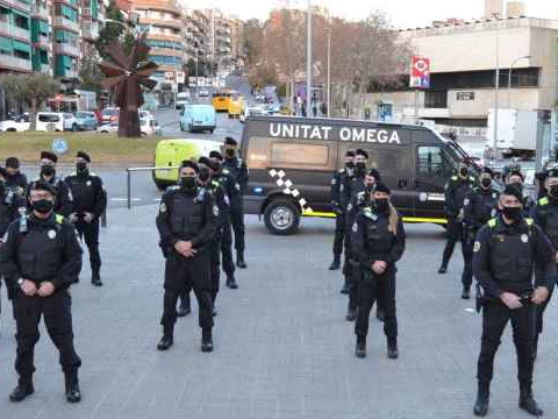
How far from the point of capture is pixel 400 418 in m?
6.33

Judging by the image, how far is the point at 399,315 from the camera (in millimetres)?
9824

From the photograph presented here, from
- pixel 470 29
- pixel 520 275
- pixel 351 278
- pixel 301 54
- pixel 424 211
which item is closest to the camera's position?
pixel 520 275

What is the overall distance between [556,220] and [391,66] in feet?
182

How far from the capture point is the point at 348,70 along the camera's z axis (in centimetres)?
5930

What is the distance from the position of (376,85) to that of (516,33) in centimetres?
1379

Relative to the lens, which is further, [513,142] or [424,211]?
[513,142]

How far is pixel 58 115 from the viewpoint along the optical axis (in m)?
54.8

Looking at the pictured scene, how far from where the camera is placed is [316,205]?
52.8 ft

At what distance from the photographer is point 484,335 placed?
637 cm

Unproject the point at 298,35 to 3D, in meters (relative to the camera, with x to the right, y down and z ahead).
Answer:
(1.44, -13.04, 61.24)

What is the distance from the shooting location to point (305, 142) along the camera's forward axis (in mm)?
16168

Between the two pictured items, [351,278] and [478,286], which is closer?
[478,286]

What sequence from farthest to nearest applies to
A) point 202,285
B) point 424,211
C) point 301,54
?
1. point 301,54
2. point 424,211
3. point 202,285

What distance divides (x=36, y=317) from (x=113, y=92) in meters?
33.6

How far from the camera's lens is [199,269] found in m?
7.96

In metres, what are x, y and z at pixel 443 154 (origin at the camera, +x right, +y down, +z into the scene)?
(3.21, -1.08, 15.90)

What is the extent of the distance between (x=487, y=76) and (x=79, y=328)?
7516 centimetres

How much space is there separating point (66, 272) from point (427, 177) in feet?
34.6

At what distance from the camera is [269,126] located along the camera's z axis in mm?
16330

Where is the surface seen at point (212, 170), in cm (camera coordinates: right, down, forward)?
(-89, -52, 1091)

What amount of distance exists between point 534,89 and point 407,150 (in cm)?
6333

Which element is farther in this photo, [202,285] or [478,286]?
[202,285]
